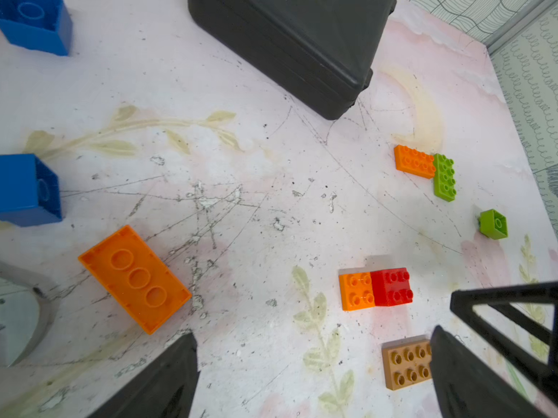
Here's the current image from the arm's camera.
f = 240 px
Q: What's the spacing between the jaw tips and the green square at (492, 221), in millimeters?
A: 366mm.
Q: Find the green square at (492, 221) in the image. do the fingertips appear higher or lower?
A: Lower.
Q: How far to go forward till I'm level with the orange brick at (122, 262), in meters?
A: 0.066m.
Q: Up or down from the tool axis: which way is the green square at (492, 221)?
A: Down.
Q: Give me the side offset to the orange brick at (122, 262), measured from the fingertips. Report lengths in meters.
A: Left 0.127m.
